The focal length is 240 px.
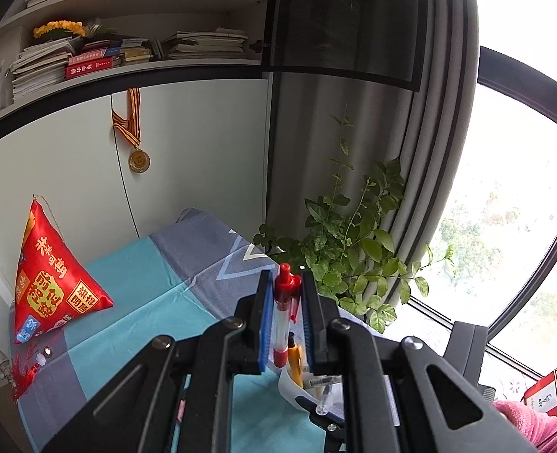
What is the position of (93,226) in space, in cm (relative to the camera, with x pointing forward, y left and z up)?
(51.3, 52.5, -0.4)

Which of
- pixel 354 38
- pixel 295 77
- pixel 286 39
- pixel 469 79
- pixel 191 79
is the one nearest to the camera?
pixel 469 79

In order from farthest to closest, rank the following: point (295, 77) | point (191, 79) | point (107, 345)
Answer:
point (295, 77) > point (191, 79) > point (107, 345)

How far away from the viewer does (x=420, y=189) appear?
0.581 m

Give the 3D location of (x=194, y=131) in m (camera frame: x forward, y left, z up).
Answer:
(0.624, 0.250, 0.277)

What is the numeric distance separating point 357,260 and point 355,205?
0.568 feet

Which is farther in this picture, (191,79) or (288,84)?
(288,84)

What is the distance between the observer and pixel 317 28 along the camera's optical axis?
51.0cm

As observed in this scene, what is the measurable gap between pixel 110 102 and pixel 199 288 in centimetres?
49.4

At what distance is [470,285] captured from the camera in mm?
701

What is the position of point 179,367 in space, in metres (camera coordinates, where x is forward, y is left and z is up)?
(0.067, 0.036, -0.050)

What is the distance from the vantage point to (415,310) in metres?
0.956

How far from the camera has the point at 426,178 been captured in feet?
1.786

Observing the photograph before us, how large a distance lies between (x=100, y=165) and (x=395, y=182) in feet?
2.680

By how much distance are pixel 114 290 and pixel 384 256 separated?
728mm

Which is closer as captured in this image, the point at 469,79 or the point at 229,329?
the point at 229,329

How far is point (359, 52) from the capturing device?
472 millimetres

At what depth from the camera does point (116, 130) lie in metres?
0.453

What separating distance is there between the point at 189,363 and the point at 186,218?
51.8 centimetres

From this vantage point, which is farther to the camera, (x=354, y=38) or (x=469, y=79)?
(x=354, y=38)

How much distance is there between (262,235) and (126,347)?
1.764 ft

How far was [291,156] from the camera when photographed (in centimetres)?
87.6

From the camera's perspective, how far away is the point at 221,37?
1.957ft
